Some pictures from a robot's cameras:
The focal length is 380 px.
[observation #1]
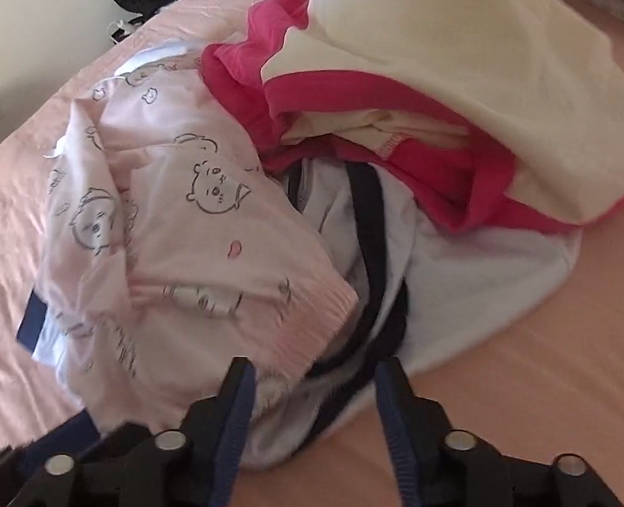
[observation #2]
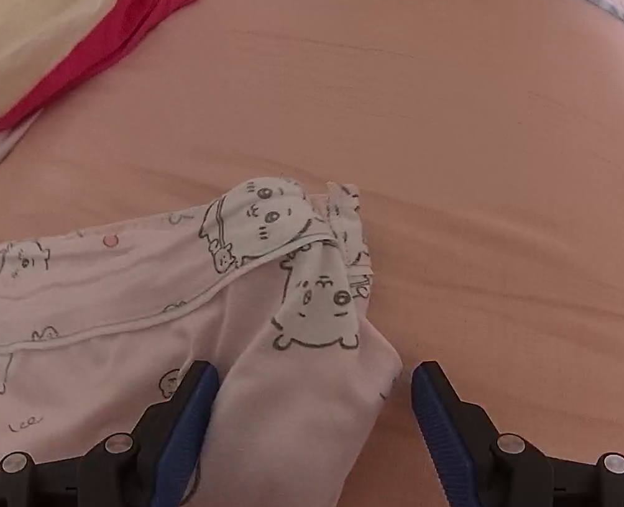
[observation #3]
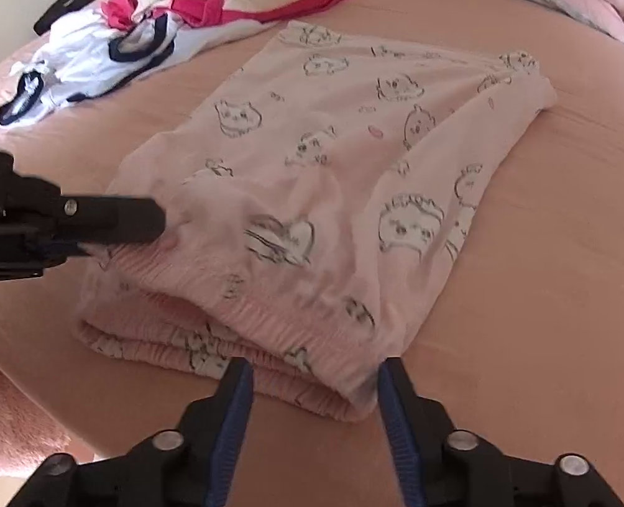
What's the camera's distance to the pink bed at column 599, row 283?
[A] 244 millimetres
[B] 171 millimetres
[B]
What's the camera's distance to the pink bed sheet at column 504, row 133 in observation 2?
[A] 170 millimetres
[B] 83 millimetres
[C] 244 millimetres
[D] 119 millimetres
[A]
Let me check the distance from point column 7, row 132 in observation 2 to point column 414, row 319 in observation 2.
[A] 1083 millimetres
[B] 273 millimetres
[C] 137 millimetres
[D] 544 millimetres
[B]
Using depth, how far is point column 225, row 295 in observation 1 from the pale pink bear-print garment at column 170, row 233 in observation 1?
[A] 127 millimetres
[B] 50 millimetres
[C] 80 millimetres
[B]
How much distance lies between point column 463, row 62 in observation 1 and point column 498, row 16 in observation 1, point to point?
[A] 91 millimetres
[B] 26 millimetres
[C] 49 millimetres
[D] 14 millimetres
[C]
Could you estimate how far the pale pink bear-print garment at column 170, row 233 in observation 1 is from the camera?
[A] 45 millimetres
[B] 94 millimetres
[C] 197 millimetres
[C]
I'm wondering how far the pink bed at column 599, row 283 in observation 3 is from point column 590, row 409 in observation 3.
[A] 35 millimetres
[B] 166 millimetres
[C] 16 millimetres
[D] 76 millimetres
[D]
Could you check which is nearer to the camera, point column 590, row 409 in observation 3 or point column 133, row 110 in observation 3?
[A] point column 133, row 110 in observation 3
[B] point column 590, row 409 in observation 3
[B]
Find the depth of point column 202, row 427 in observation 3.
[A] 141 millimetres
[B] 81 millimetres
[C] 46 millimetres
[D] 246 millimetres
[B]
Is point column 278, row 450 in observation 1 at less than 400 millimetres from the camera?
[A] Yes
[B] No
[A]
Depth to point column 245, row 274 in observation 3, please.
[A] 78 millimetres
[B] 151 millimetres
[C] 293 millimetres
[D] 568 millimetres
[B]
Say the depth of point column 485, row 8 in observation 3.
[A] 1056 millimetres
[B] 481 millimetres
[B]
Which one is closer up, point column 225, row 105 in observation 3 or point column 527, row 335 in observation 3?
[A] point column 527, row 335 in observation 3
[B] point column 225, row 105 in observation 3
[A]
